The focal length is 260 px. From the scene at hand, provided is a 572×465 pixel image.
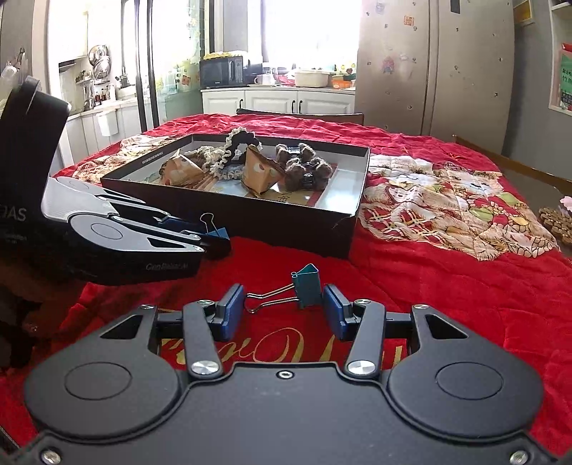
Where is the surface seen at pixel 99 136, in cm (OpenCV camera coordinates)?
(-236.3, -113.3, 266.6)

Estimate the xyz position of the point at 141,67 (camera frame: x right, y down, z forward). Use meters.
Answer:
(-1.067, -1.176, 1.519)

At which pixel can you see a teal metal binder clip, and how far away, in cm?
(307, 286), 13.8 cm

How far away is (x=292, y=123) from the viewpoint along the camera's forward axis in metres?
0.643

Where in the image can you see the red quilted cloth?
[446,304]

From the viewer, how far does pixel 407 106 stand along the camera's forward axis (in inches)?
48.11

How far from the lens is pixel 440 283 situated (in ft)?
0.613

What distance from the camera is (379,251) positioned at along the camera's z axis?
0.731ft

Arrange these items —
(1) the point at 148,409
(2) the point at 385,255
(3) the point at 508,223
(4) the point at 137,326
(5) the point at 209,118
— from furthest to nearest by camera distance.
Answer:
(5) the point at 209,118
(3) the point at 508,223
(2) the point at 385,255
(4) the point at 137,326
(1) the point at 148,409

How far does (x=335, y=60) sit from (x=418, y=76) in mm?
1014

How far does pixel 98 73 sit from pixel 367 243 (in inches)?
168.26

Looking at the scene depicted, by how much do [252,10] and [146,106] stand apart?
4.323 ft

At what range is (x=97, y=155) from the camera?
50.8cm

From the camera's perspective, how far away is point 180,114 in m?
2.099

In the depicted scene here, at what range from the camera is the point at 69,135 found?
2575mm

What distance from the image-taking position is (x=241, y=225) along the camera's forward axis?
236 millimetres

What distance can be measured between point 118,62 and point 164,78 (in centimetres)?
197.8

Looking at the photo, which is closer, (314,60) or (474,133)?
(474,133)

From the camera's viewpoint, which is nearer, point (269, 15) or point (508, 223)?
point (508, 223)
